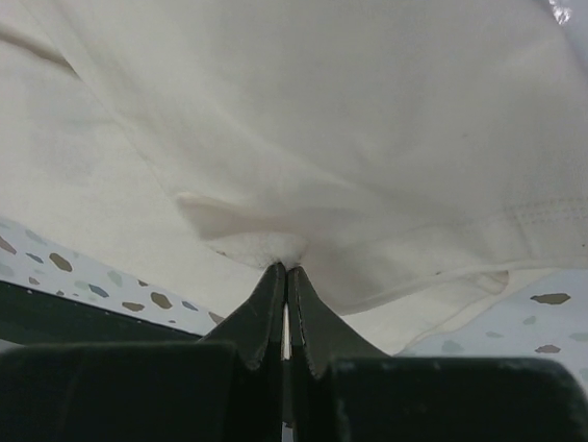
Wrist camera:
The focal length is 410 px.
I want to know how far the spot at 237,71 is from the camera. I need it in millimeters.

145 millimeters

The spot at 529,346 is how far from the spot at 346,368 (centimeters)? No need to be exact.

22 centimeters

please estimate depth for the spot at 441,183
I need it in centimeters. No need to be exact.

16 centimeters

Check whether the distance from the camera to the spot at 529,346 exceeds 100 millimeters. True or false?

true

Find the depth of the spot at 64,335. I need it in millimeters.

345 millimeters

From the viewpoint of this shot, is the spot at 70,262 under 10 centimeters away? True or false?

false

